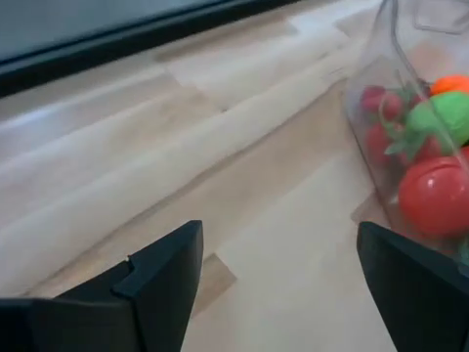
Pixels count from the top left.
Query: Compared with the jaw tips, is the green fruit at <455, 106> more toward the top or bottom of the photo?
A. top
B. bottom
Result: A
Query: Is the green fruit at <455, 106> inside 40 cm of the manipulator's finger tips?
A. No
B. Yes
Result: B
